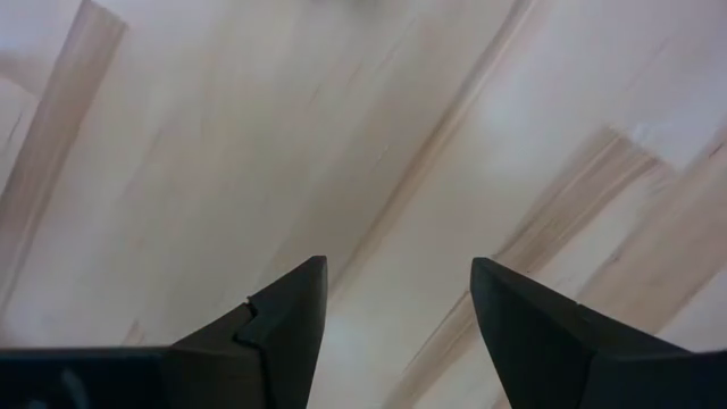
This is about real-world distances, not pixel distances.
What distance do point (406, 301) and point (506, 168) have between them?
7.8cm

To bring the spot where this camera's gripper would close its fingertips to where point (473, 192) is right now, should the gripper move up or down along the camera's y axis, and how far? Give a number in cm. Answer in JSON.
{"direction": "up", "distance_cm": 2.6}

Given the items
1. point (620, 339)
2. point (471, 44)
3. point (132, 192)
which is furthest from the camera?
point (132, 192)

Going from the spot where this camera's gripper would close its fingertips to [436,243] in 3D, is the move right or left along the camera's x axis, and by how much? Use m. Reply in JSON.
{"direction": "right", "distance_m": 0.023}

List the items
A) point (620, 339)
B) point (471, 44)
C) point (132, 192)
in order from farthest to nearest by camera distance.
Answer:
point (132, 192) > point (471, 44) > point (620, 339)

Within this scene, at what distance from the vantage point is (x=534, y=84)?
0.515ft

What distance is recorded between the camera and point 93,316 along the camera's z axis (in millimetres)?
194

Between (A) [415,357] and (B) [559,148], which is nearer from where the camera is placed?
(B) [559,148]

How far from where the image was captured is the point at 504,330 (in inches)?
3.37

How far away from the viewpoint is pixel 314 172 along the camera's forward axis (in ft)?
0.560

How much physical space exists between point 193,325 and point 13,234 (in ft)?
0.338

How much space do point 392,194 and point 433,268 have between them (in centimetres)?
4.1

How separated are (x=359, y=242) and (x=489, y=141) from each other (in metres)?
0.075

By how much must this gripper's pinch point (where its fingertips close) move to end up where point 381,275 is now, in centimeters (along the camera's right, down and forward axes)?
(-0.3, 1.3, 6.9)

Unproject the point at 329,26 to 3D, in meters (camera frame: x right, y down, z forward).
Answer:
(-0.016, -0.078, 0.158)

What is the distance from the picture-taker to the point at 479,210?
16.9cm

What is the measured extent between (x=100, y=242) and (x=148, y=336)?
0.181 feet

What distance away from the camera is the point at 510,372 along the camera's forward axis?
8.4cm

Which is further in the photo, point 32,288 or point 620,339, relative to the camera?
point 32,288

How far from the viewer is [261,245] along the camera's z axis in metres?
0.180

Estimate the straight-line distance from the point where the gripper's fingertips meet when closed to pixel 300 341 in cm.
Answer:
4.1

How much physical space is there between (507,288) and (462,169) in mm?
90

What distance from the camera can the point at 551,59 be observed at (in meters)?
0.155

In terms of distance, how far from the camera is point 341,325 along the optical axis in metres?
0.185

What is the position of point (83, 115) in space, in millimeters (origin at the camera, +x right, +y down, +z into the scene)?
(-134, -44, 172)

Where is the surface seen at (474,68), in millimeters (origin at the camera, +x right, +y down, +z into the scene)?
(46, -60, 157)
